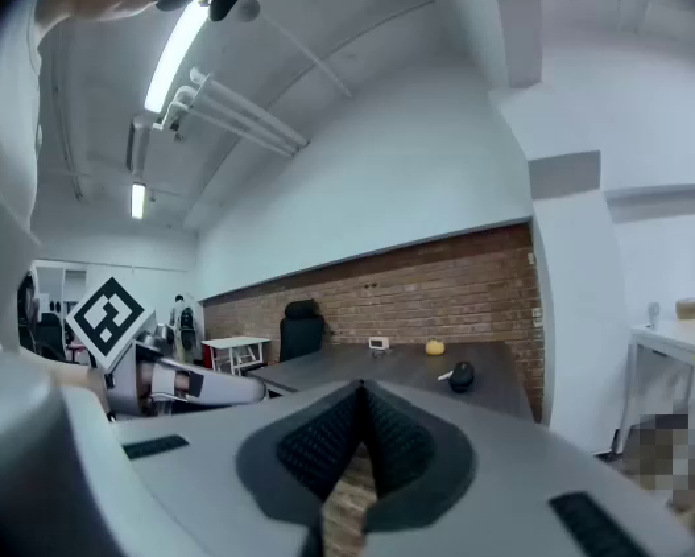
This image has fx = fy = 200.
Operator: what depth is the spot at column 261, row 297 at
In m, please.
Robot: 2.407 metres.
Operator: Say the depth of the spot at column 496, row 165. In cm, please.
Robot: 86.7 centimetres.
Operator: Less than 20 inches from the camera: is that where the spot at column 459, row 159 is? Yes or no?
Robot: No.
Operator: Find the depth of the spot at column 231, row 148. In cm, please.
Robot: 217.5 centimetres.
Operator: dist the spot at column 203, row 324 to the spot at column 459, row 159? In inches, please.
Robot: 208.4 inches.
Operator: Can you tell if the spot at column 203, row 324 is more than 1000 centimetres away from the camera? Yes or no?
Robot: No.
